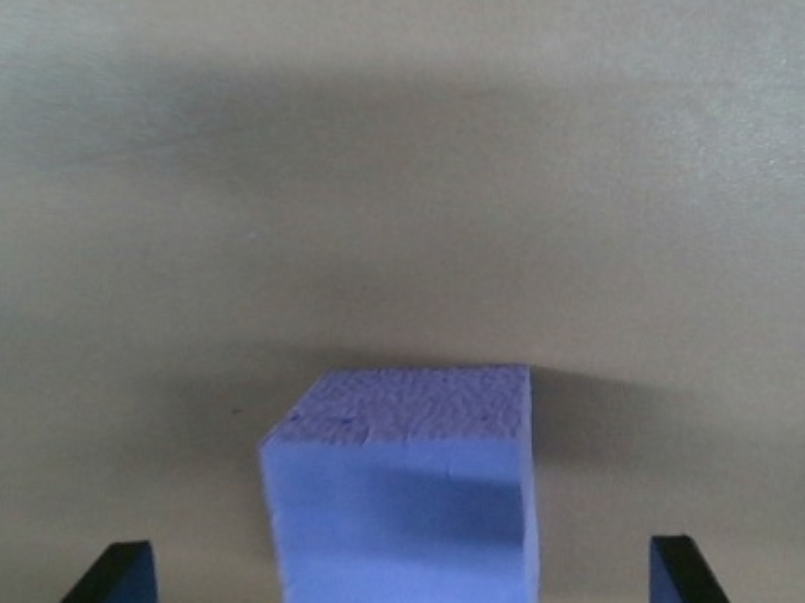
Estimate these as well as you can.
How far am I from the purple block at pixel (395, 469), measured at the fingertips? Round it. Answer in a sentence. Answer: From the end effector fingertips to the purple block at pixel (395, 469) it is 3 centimetres.
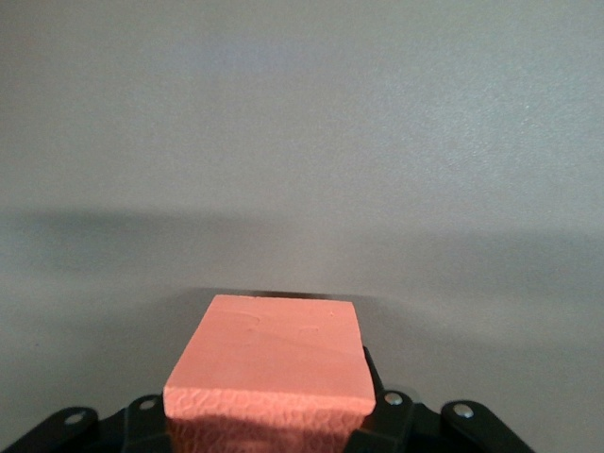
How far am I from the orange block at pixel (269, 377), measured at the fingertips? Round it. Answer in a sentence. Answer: From the end effector fingertips to the orange block at pixel (269, 377) it is 6 centimetres.
